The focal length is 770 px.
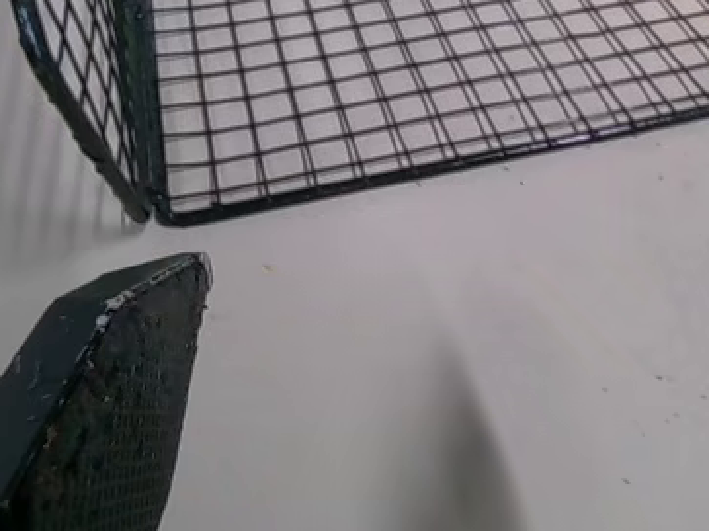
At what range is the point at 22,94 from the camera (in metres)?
0.231

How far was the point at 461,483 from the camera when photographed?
15.1cm

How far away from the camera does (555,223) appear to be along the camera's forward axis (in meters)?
0.189

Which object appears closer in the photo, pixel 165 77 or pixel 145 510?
pixel 145 510

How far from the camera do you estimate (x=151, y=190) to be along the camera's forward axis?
0.204 m

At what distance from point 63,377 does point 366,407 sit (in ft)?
0.326

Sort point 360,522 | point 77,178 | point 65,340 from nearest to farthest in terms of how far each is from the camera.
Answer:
1. point 65,340
2. point 360,522
3. point 77,178

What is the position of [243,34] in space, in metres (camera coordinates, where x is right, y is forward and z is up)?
(-0.035, 0.245, 0.074)

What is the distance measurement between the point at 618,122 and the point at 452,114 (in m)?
0.047

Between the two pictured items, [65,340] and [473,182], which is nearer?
[65,340]

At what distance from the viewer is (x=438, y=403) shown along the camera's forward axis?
0.161 meters

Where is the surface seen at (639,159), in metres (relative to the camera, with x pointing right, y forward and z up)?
(0.076, 0.201, 0.029)

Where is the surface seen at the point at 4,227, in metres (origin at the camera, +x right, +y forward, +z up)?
(-0.088, 0.200, 0.010)

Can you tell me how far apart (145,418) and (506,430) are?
93mm

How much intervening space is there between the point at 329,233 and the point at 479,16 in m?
0.102

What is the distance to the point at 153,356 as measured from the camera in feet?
0.283

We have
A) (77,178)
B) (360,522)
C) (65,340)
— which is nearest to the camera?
(65,340)

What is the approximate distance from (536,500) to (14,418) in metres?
0.108

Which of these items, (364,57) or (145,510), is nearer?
(145,510)

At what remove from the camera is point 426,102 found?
0.723 ft

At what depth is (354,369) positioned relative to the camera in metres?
0.167

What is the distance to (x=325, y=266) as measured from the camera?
0.607ft

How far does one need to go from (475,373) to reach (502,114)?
0.085 m
